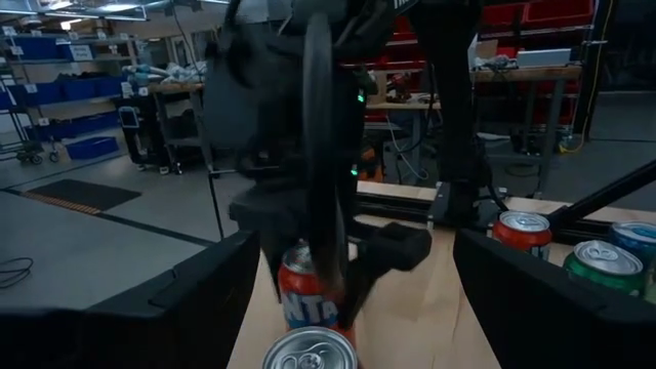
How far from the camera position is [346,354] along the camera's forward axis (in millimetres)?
193

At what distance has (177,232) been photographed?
8.341ft

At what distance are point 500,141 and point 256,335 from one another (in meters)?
3.293

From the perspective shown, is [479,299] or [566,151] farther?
[566,151]

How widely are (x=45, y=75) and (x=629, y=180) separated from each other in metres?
6.355

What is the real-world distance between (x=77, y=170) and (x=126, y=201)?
73.66 inches

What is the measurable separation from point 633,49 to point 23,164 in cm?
876.8

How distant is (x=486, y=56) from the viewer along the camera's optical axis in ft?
8.424

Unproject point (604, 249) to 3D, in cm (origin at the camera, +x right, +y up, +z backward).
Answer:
(27.7, -6.3, -33.1)

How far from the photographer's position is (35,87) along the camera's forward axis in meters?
4.584

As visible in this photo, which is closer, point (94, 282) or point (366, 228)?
point (366, 228)

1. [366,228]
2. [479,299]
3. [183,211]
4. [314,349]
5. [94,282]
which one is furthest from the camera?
[183,211]

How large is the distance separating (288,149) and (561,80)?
2.667 meters

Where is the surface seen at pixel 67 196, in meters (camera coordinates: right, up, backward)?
(-2.790, -0.095, -3.482)

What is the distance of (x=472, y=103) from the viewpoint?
0.515m

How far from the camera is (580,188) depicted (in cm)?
255.6

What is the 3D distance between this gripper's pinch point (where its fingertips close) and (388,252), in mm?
138

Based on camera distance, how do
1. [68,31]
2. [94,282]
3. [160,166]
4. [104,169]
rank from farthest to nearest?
[68,31] → [104,169] → [160,166] → [94,282]

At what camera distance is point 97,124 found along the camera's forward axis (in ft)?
16.774

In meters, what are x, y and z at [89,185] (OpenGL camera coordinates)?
(-2.752, 0.026, -3.761)

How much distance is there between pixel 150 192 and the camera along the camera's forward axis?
11.137ft

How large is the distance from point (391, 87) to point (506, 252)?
3037 millimetres

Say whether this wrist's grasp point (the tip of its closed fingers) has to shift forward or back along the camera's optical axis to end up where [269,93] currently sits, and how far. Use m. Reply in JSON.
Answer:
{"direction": "forward", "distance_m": 0.091}

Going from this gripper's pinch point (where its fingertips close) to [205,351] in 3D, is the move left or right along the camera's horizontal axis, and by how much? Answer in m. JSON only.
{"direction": "left", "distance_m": 0.037}

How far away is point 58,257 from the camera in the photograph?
2315 mm

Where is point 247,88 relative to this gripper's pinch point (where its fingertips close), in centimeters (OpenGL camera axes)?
(-6.1, 8.0, -9.4)

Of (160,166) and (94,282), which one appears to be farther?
(160,166)
